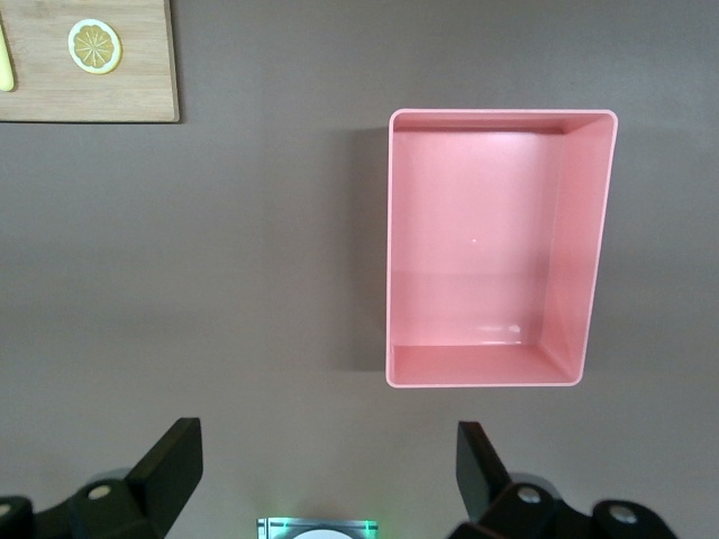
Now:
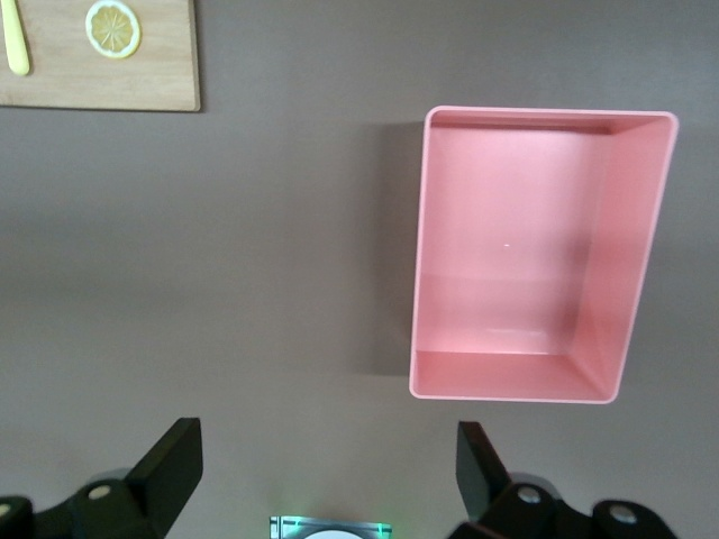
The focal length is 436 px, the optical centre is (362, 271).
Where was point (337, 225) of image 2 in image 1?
[313, 226]
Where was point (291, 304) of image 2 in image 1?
[271, 305]
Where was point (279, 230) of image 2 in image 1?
[257, 233]
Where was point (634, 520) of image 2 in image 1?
on the gripper
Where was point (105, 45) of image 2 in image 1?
[86, 61]
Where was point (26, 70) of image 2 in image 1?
[10, 86]
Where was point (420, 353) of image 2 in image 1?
[396, 347]
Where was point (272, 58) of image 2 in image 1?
[246, 71]
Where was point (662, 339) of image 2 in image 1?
[624, 326]
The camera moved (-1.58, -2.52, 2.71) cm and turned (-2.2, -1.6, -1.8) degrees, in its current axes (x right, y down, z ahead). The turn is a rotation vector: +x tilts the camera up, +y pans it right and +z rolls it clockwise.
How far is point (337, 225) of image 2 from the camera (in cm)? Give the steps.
In image 1: (313, 226)
Lens distortion: small
Corrected for the turn = (313, 226) rotated by (2.2, 1.6, 1.8) degrees = (327, 208)
Disparity in y = 208 - 225 = -17 px
Pixels from centre = 208 - 271 = -63 px
Depth = (focal length * move down - pixels from centre * move ahead) / disparity = (436 * (-2.52) - (-63) * 2.71) / (-17) = (-1098.72 - (-170.73)) / (-17) = -927.99 / (-17) = 54.6 cm
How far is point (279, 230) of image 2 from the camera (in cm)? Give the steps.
In image 1: (257, 233)
Lens distortion: small
Corrected for the turn = (257, 233) rotated by (2.2, 1.6, 1.8) degrees = (271, 213)
Disparity in y = 213 - 230 = -17 px
Pixels from centre = 213 - 271 = -58 px
Depth = (focal length * move down - pixels from centre * move ahead) / disparity = (436 * (-2.52) - (-58) * 2.71) / (-17) = (-1098.72 - (-157.18)) / (-17) = -941.54 / (-17) = 55.4 cm
